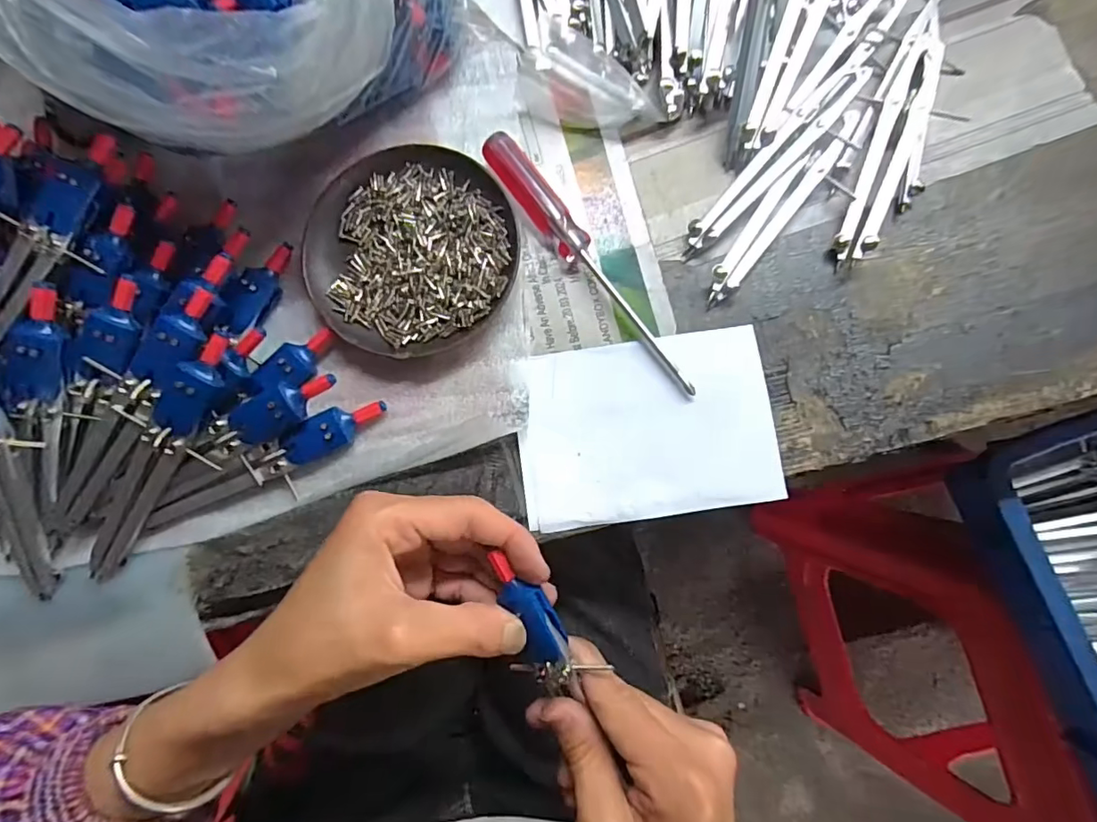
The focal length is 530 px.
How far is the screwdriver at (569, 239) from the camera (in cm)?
29.2
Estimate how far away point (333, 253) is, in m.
0.290
